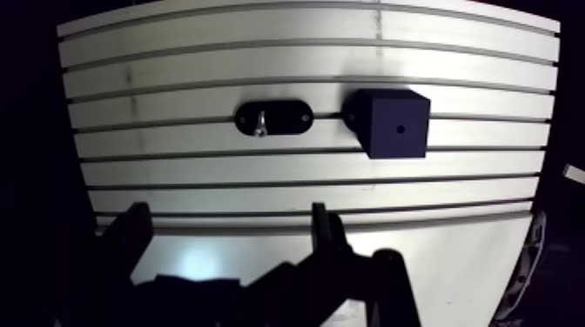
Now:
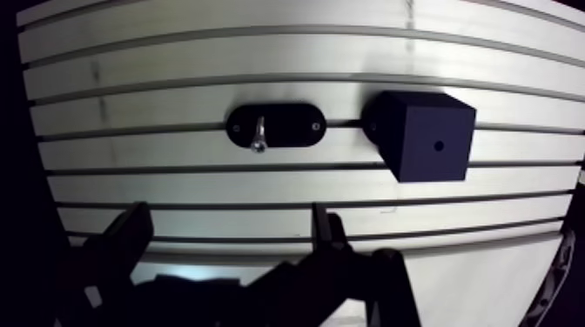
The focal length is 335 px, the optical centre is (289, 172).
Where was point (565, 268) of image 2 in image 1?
[538, 245]
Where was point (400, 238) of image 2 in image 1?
[379, 212]
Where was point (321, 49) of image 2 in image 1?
[308, 57]
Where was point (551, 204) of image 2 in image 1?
[518, 186]
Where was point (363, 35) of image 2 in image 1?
[341, 45]
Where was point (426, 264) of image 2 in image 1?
[406, 237]
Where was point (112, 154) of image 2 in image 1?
[140, 143]
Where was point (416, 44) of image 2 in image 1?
[385, 51]
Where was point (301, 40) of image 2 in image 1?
[292, 50]
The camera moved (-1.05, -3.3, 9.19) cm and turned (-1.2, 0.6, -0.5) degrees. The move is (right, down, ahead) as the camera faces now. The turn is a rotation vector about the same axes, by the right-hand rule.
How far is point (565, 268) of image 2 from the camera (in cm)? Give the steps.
In image 1: (538, 245)
Lens distortion: too large to triangulate
Depth by eye ≈ 42.5 cm
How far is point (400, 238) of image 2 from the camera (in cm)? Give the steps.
In image 1: (379, 212)
Lens distortion: too large to triangulate
Depth by eye ≈ 41.8 cm
